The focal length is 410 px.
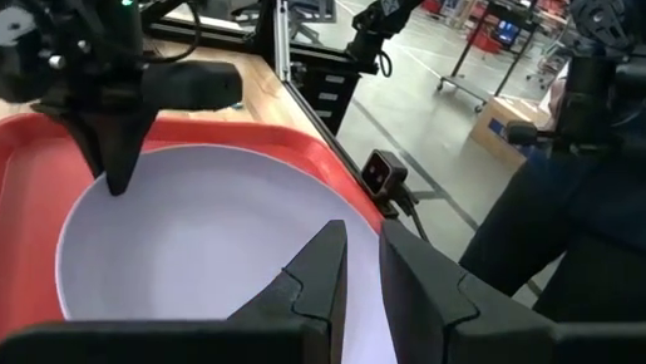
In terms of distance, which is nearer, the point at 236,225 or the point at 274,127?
the point at 236,225

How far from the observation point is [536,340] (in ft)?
0.132

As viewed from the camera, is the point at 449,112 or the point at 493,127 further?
the point at 449,112

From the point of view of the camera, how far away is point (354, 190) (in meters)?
0.465

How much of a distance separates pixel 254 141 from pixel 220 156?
0.161 m

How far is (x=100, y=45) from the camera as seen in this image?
0.803 ft

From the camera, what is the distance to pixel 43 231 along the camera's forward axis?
31.5cm

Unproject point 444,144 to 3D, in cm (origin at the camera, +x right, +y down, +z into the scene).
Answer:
(88.8, -27.1, 294.3)

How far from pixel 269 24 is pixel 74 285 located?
0.624 meters

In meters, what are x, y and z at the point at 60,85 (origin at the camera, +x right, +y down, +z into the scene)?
(-0.163, -0.060, 0.252)

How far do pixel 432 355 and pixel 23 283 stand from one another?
307 millimetres

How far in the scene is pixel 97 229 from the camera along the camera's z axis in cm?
28.0

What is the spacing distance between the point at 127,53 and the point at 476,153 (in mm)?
3019

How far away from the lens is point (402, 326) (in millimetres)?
85

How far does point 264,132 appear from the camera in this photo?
20.29 inches

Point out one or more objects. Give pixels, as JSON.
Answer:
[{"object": "person", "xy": [635, 126]}]

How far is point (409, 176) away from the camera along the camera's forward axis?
7.837ft
